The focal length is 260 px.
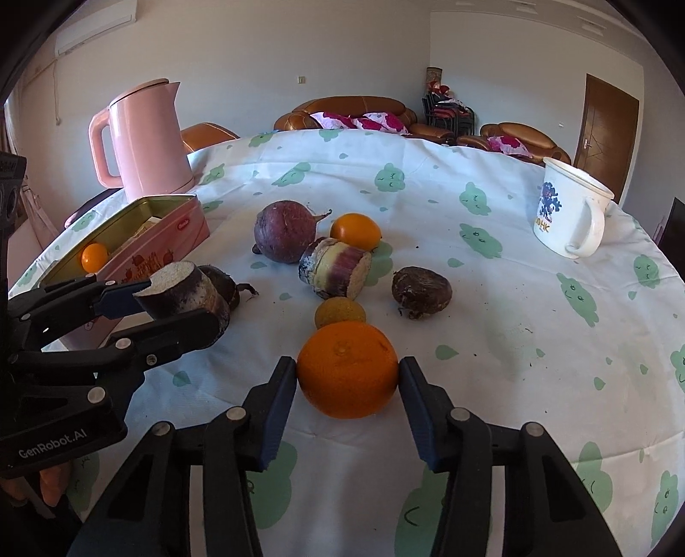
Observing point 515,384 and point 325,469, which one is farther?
point 515,384

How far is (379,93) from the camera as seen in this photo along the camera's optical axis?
2.786 meters

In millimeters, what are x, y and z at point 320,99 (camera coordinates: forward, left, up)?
(2259, 278, 2119)

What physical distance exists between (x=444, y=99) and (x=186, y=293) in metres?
4.311

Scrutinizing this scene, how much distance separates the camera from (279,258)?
0.633 feet

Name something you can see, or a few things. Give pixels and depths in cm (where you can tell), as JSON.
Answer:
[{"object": "small tan fruit", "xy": [339, 312], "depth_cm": 14.4}, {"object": "white mug", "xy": [570, 208]}, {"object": "striped cut chunk", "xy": [336, 268], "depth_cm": 16.0}, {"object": "purple round root", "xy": [285, 232], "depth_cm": 18.2}, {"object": "table", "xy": [514, 326], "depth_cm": 15.6}, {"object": "pink kettle", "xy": [141, 137]}]

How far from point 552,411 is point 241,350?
19.2 cm

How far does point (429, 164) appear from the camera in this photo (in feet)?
1.082

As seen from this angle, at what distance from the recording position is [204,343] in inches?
4.18

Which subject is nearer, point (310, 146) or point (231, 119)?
point (310, 146)

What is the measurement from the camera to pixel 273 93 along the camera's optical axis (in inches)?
80.35

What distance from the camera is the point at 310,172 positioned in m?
0.358

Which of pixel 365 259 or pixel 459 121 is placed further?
pixel 459 121

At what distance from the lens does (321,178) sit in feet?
1.136

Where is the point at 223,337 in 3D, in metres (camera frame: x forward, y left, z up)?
(0.155, 0.079, -0.027)

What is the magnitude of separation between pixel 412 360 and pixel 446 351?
0.048 metres

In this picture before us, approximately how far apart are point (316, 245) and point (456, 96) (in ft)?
15.200

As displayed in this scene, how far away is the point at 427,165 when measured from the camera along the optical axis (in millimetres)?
331
